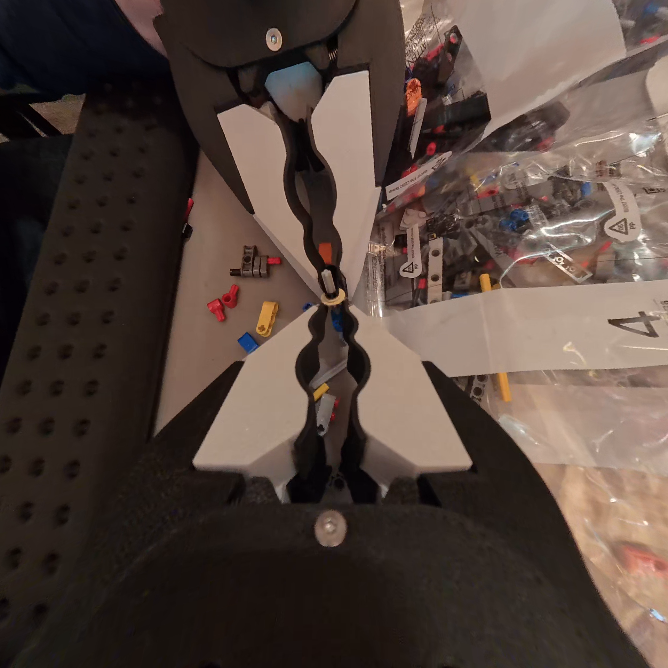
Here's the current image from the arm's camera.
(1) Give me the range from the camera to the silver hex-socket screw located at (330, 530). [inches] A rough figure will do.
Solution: 2 inches
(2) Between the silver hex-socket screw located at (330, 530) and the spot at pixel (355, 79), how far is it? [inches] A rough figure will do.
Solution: 6 inches
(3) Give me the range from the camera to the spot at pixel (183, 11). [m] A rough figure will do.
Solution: 0.10 meters
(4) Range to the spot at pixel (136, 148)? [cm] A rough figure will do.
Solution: 21 centimeters
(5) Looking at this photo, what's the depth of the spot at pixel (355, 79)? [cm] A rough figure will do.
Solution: 11 centimeters
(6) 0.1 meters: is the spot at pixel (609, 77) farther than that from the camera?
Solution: yep
